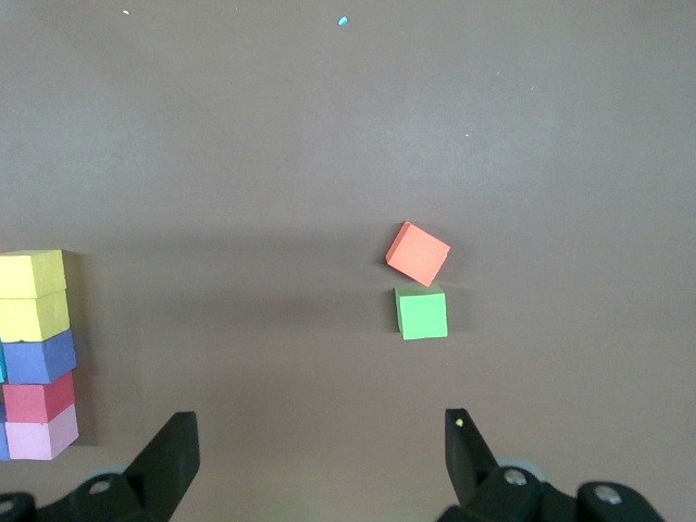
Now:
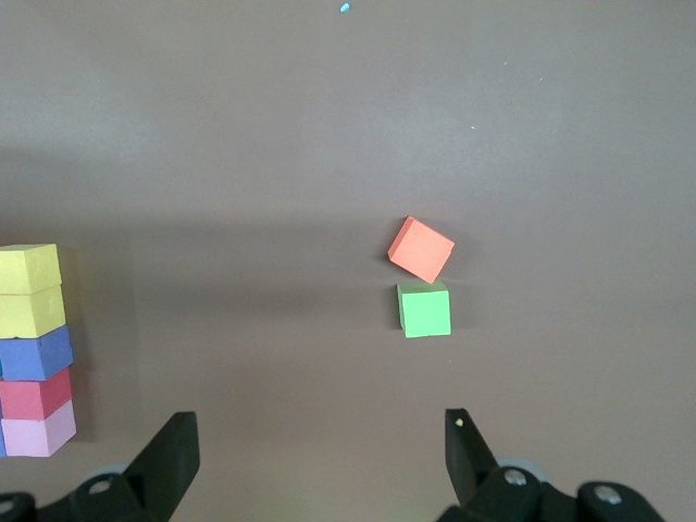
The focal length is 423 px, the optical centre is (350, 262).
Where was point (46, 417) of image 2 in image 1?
[49, 420]
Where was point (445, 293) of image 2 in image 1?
[441, 296]
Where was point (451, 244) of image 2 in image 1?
[447, 248]
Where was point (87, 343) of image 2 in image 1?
[90, 347]
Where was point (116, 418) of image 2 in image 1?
[119, 421]
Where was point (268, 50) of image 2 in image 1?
[268, 61]
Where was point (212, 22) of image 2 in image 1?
[215, 35]
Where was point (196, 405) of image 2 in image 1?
[196, 408]
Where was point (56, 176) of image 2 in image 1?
[62, 184]
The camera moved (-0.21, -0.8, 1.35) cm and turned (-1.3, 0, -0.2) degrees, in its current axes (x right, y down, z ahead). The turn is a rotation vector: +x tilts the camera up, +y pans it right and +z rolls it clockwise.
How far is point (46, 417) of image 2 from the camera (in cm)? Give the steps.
Match in image 1: (49, 420)
Lens distortion: small
With the camera's turn undone = (49, 420) rotated by (1.3, 0, 0.2) degrees = (51, 408)
Parallax in y = 408 - 417 = -9 px, too small to triangulate
Depth ≈ 59.3 cm
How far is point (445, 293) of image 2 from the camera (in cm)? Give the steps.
Match in image 1: (441, 296)
Lens distortion: small
With the camera's turn undone = (441, 296) rotated by (1.3, 0, 0.2) degrees = (441, 287)
Parallax in y = 287 - 293 = -6 px, too small to triangulate
Depth ≈ 52.9 cm
